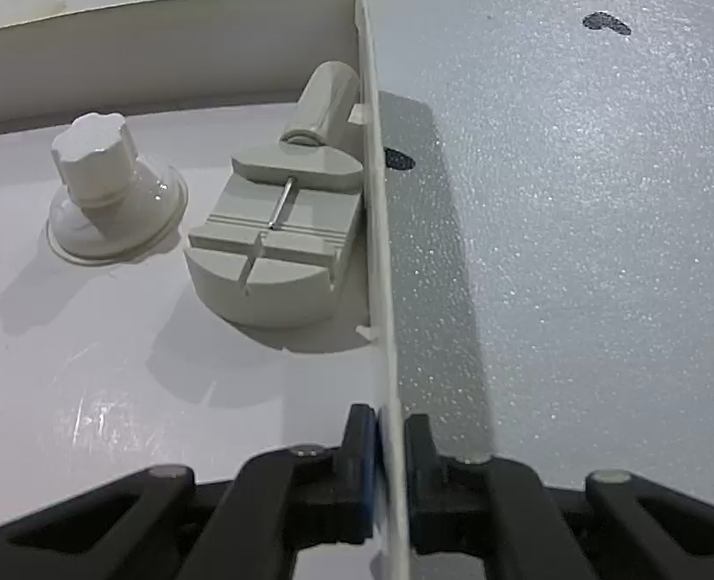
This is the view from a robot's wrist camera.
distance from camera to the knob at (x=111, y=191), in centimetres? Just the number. 20.7
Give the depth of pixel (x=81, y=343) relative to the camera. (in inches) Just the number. 7.6
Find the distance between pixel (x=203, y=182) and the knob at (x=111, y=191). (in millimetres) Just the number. 40
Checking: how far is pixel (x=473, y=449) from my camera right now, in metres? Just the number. 0.167
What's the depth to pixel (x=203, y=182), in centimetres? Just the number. 23.8
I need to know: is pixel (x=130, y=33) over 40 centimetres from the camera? No.
